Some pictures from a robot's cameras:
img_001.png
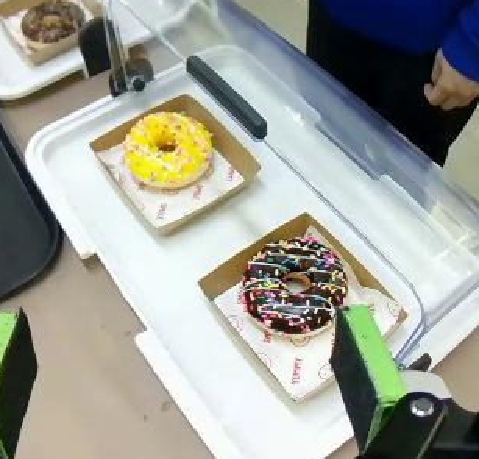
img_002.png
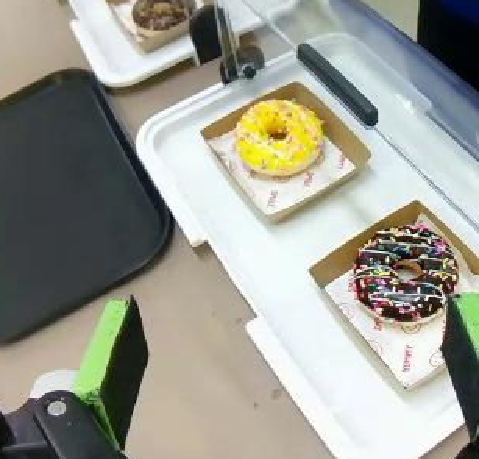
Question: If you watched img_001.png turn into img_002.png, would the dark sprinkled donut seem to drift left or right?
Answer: Right

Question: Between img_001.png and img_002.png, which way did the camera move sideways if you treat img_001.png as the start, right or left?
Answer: Left

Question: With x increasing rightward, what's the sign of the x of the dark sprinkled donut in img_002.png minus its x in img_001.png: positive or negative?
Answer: Positive

